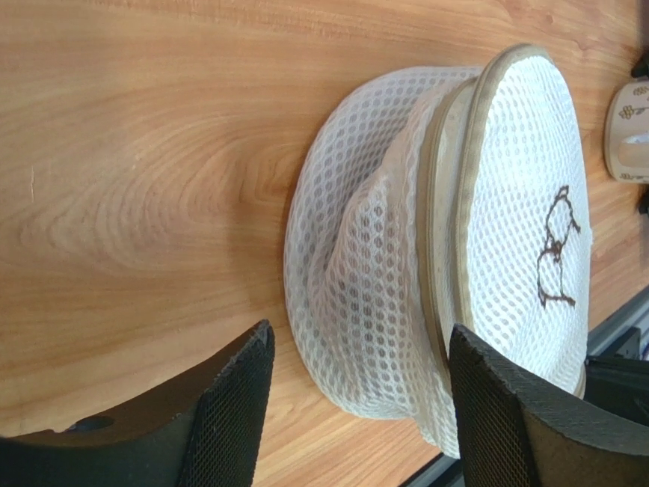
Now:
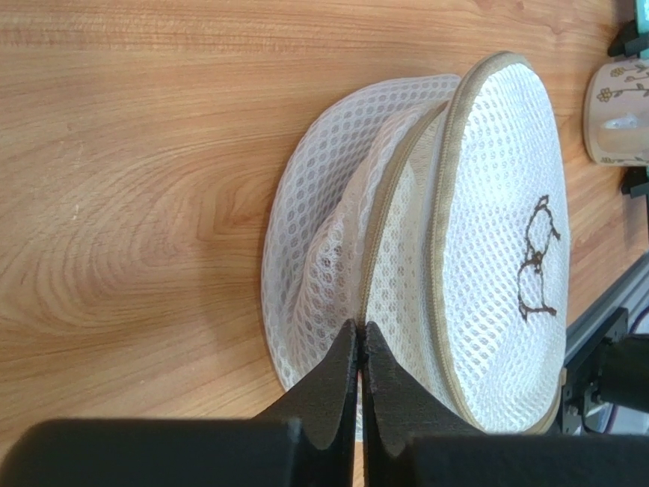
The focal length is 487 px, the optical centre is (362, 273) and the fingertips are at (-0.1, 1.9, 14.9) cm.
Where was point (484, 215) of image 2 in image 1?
[506, 199]
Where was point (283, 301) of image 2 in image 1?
[306, 264]
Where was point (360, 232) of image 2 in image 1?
[403, 195]
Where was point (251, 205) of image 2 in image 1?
[289, 176]
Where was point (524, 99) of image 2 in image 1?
[546, 89]
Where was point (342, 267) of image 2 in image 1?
[380, 228]
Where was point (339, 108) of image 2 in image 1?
[371, 86]
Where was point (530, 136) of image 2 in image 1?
[551, 126]
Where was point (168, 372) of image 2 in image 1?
[203, 325]
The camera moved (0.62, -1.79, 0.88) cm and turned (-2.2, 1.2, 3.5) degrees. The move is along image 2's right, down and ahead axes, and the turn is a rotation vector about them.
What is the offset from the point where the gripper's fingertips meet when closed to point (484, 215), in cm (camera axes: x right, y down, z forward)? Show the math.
In image 1: (506, 199)
Lens distortion: small
With the camera's turn undone = (506, 199) rotated by (2.2, -1.2, -3.5) degrees = (491, 172)
Parallax in y = 172 - 215 = -43 px
Pixels from centre = 172 - 273 = -101 px
Depth = (focal length × move down - pixels from centre × move ahead) / parallax = (487 × (-1.79) - (-101) × 0.88) / (-43) = (-871.73 - (-88.88)) / (-43) = -782.85 / (-43) = 18.2 cm
Right of the camera = (x - centre x) × depth / focal length = (484 - 362) × 18.2 / 487 = 4.6 cm
Down from the camera = (y - centre y) × depth / focal length = (215 - 273) × 18.2 / 487 = -2.2 cm
From the fingertips = (right, down, depth) - fingertips = (4.6, -2.2, 18.2) - (-0.1, 1.9, 14.9) = (4.7, -4.1, 3.3) cm
Between the fingers? no
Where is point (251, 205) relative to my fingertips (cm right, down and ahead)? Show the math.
In image 1: (289, 176)
Lens distortion: small
With the camera's turn undone = (289, 176) rotated by (2.2, -1.2, -3.5) degrees = (271, 161)
Parallax in y = 161 - 205 = -44 px
Pixels from centre = 161 - 273 = -112 px
Depth = (focal length × move down - pixels from centre × move ahead) / parallax = (487 × (-1.79) - (-112) × 0.88) / (-44) = (-871.73 - (-98.56)) / (-44) = -773.17 / (-44) = 17.6 cm
Right of the camera = (x - centre x) × depth / focal length = (251 - 362) × 17.6 / 487 = -4.0 cm
Down from the camera = (y - centre y) × depth / focal length = (205 - 273) × 17.6 / 487 = -2.5 cm
From the fingertips = (right, down, depth) - fingertips = (-4.0, -2.5, 17.6) - (-0.1, 1.9, 14.9) = (-3.9, -4.4, 2.7) cm
Between the fingers? no
